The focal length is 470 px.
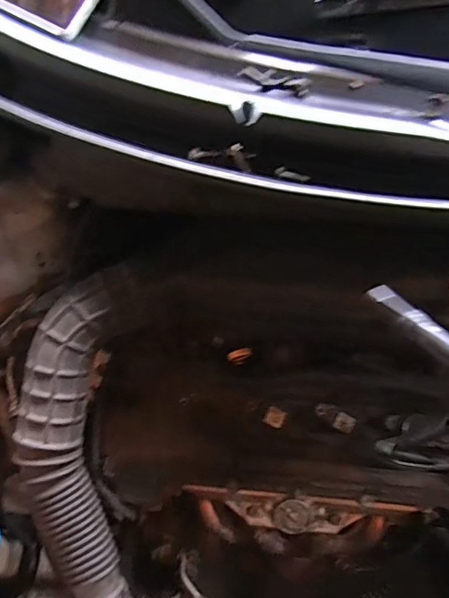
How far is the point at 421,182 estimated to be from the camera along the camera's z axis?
0.506 metres

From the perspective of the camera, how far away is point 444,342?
408 millimetres

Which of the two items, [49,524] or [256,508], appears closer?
[49,524]

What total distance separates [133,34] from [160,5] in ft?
0.134

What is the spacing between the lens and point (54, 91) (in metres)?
0.492

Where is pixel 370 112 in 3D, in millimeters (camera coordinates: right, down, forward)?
(141, -180, 491)

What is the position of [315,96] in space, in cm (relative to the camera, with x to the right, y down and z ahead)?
(8.7, -19.5, 48.6)

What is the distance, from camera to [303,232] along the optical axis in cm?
52.9

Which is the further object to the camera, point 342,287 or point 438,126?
point 342,287

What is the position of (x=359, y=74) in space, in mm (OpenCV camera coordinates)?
(127, -211, 480)

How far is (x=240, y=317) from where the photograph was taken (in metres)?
0.565

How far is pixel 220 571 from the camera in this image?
42.98 inches

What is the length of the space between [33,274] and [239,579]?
0.884 meters

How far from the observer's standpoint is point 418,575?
68.2 centimetres

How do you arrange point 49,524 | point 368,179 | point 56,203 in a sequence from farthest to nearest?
point 56,203, point 368,179, point 49,524

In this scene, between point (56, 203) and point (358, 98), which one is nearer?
point (358, 98)

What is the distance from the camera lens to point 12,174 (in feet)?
1.924

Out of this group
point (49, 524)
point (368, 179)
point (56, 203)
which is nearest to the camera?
point (49, 524)

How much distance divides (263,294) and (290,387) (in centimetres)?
12.0

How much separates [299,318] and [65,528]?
13.58 inches

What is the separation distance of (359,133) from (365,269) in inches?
5.47

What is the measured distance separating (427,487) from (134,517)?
14.07 inches

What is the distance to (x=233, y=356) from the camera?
563mm
